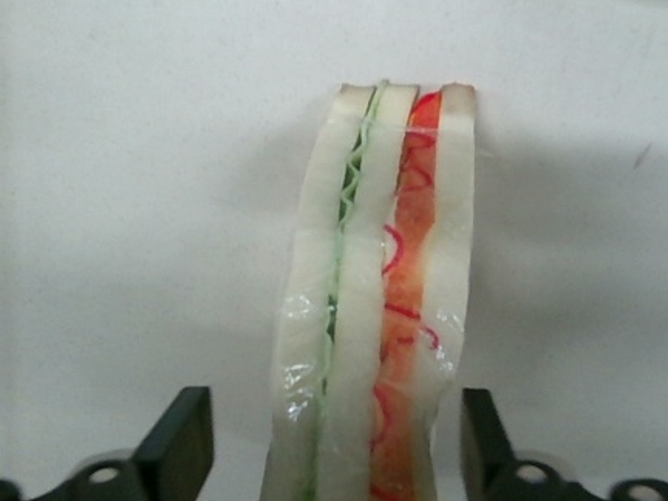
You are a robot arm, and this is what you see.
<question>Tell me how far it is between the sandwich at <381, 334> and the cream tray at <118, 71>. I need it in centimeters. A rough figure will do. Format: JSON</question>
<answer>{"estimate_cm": 13}</answer>
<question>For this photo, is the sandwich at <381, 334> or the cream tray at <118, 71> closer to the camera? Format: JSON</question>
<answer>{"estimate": "sandwich"}</answer>
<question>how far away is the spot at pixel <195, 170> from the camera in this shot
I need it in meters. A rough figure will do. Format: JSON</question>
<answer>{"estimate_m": 0.22}</answer>
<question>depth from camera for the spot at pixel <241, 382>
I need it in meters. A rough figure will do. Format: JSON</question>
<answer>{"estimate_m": 0.24}</answer>
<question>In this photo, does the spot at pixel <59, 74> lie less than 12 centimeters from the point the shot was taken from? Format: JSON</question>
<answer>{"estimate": false}</answer>
